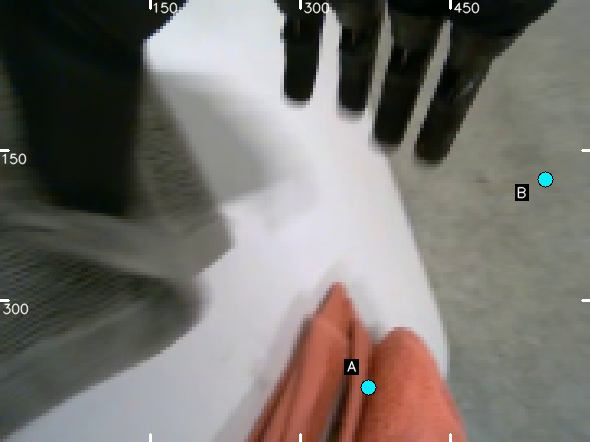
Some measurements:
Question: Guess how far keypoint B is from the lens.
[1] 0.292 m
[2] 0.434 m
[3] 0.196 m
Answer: [2]

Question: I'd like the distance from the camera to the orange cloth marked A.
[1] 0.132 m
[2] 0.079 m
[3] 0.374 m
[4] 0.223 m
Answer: [4]

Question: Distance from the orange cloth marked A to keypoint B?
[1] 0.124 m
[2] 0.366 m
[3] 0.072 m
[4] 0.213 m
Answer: [2]

